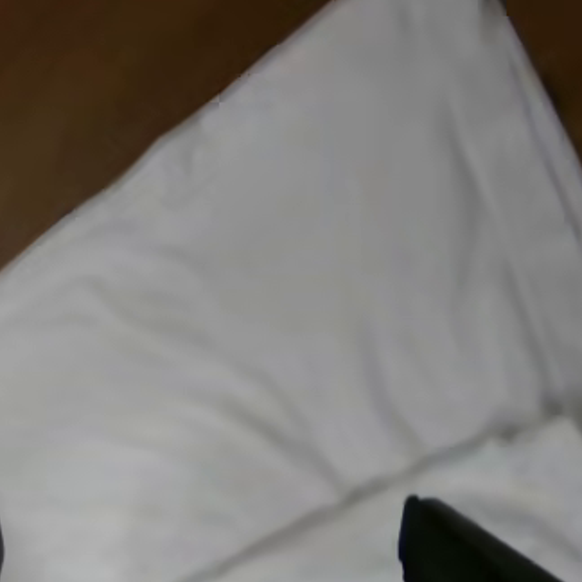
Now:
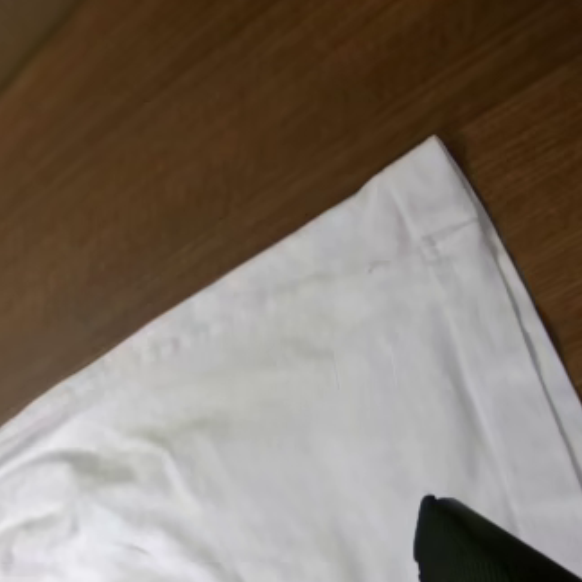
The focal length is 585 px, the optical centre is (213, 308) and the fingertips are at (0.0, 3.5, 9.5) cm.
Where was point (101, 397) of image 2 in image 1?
[120, 217]
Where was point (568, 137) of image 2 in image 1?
out of view
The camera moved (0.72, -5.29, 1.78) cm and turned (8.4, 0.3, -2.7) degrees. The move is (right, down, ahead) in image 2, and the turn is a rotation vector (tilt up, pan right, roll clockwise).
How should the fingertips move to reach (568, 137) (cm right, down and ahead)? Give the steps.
In image 1: out of view, so can't triangulate
Estimated depth: about 22.1 cm
Right of the camera: about 13.6 cm
Down from the camera: about -6.6 cm
Offset = (right, down, depth) - fingertips = (13.6, -6.6, 22.1) - (0.0, 3.5, 9.5) = (13.6, -10.1, 12.6) cm
Between the fingers? no
